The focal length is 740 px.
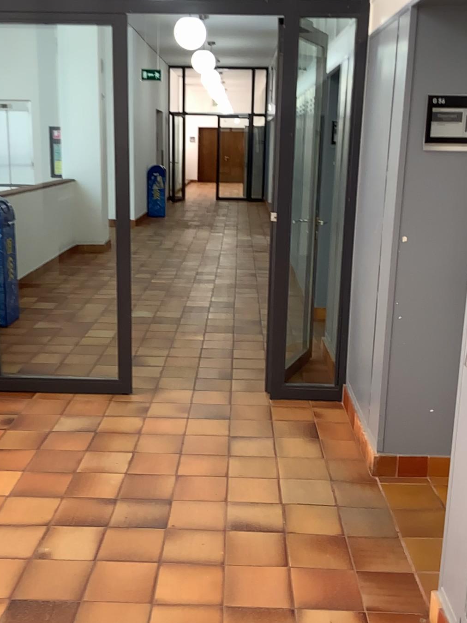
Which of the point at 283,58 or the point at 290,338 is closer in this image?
the point at 283,58

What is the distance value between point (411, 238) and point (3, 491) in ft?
7.27

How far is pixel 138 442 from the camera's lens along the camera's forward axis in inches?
155

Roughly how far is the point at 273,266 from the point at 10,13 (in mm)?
2122

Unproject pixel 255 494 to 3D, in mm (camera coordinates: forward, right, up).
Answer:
(3398, 104, -844)

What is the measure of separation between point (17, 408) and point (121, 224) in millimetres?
1255

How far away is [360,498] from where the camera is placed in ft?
11.1

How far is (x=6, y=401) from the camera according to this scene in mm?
4449

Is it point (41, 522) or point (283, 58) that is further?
point (283, 58)

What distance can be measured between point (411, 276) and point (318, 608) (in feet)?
5.23

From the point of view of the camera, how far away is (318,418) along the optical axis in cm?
435

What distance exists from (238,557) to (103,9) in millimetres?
3042

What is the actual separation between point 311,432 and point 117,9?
2.62 m

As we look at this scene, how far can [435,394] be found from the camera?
11.8 feet

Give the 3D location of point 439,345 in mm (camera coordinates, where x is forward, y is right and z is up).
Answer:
(3540, 985, -163)

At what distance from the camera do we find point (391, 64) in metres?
3.47

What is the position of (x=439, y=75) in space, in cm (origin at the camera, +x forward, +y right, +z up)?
(324, 90, 103)

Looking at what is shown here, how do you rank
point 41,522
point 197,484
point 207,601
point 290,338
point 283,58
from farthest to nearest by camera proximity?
point 290,338
point 283,58
point 197,484
point 41,522
point 207,601

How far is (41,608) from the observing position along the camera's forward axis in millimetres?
2510

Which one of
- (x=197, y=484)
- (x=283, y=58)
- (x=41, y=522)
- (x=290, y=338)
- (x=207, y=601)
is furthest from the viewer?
(x=290, y=338)

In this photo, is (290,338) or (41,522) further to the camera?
(290,338)

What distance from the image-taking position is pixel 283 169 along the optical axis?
450 cm

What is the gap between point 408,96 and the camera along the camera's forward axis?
3398 millimetres
